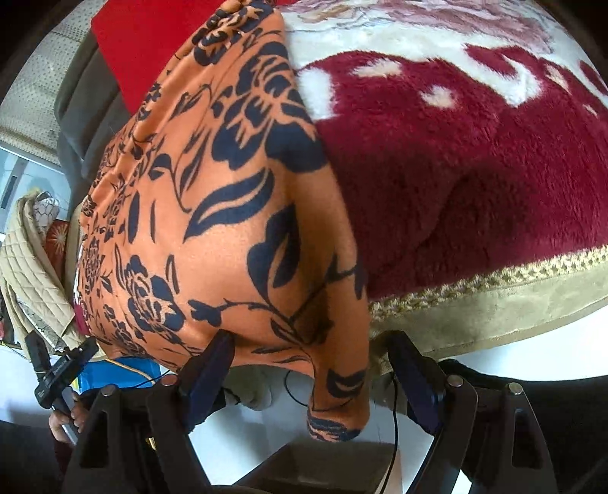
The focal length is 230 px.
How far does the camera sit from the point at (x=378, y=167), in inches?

Close to 2.9 inches.

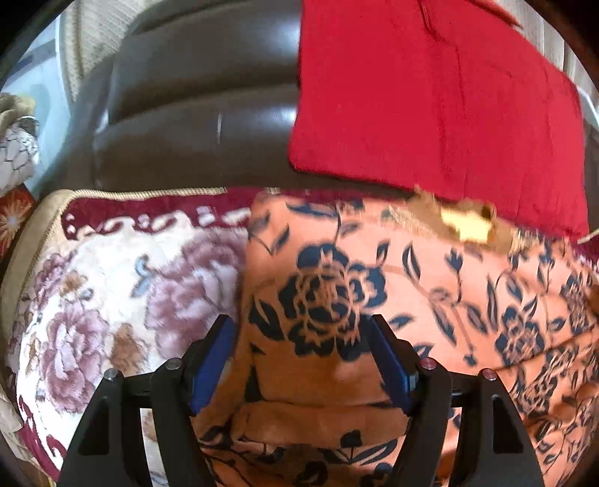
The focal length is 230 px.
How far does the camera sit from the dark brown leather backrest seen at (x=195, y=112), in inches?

Close to 11.4 inches.

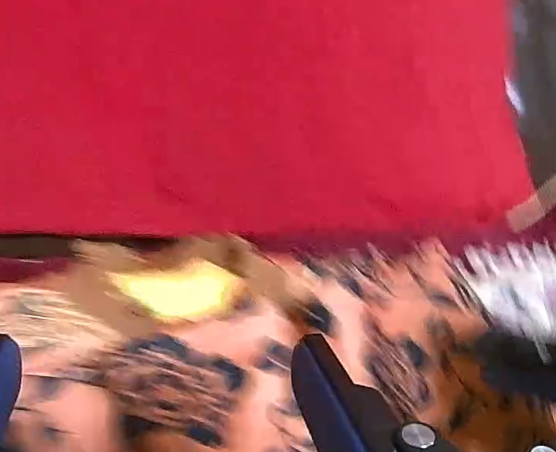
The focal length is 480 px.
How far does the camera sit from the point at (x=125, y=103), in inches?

Close to 15.5 inches.

